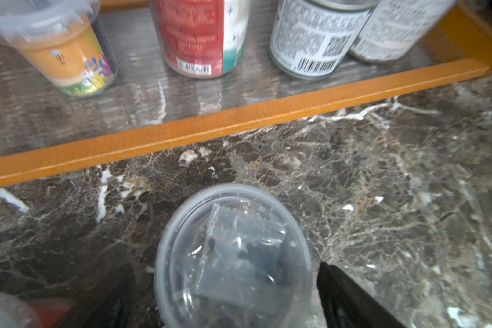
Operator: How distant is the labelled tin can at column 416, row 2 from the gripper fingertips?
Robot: 227 millimeters
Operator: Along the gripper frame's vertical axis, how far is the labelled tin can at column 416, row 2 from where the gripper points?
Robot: 117 millimeters up
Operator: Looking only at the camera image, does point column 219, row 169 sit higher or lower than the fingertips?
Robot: higher
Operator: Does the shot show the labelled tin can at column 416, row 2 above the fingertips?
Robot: yes
